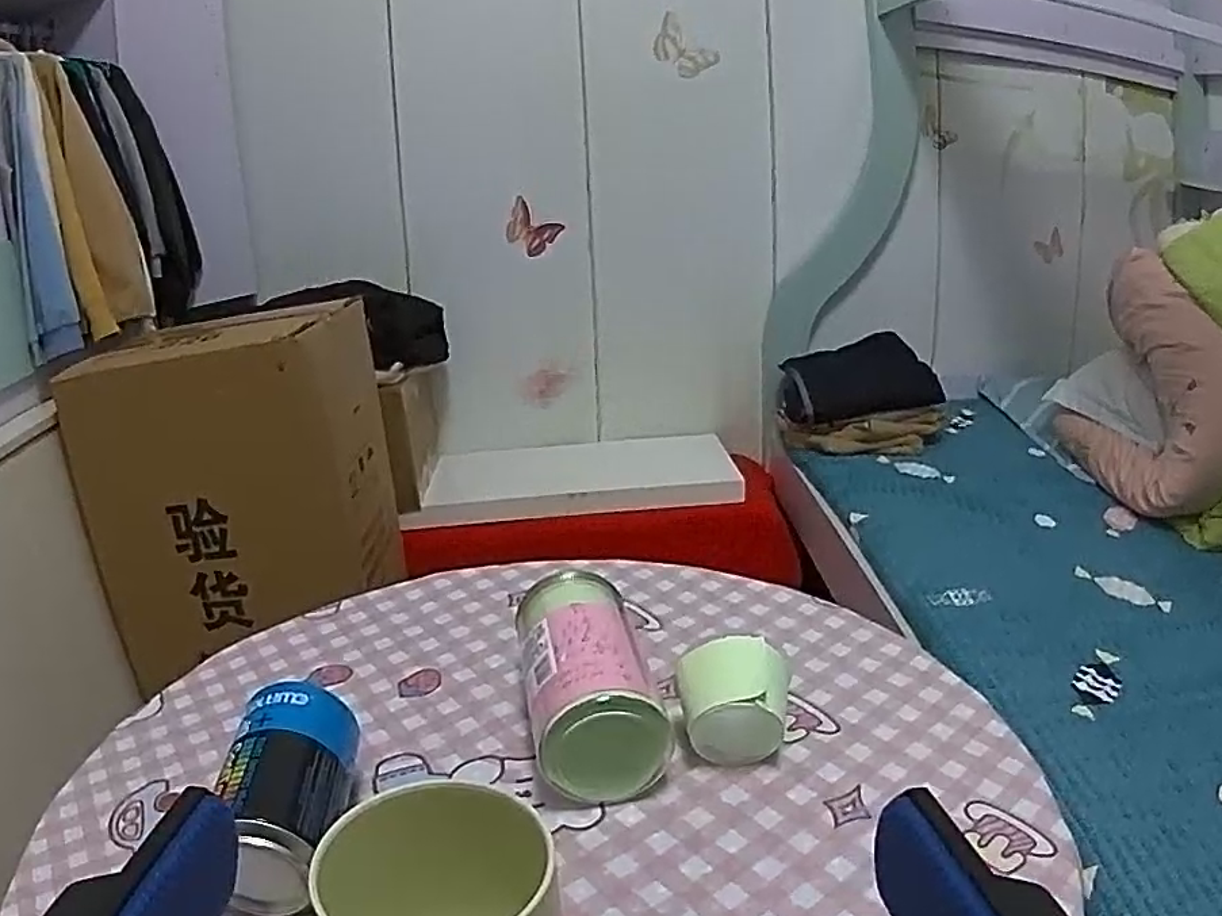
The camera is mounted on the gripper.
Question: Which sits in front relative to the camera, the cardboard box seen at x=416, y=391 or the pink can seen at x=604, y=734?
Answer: The nearer one is the pink can.

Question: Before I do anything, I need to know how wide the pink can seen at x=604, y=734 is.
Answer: About 6.3 centimetres across.

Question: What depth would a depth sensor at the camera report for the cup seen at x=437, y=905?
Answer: That's 30.1 centimetres.

